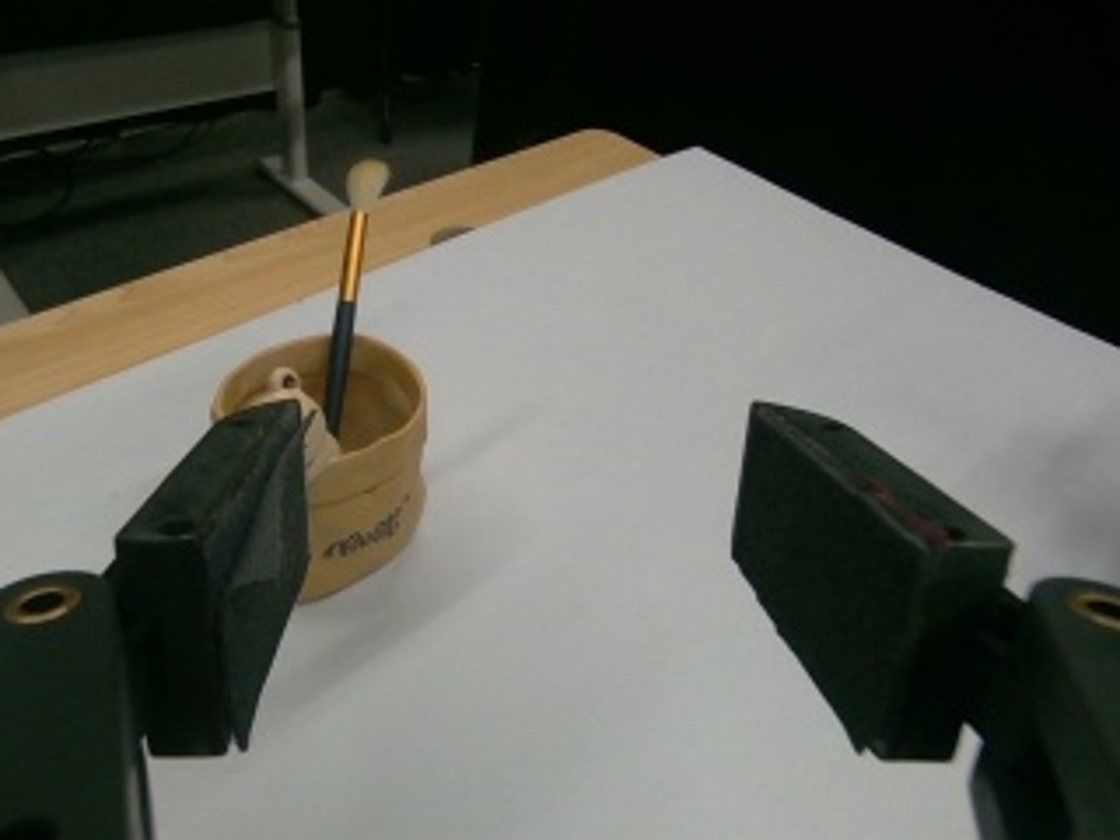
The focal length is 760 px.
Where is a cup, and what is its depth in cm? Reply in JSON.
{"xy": [355, 477], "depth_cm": 26.5}
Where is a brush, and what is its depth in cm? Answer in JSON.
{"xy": [344, 295], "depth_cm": 28.8}
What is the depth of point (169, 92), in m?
1.57
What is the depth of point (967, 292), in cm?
51.2
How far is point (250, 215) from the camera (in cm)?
178.5
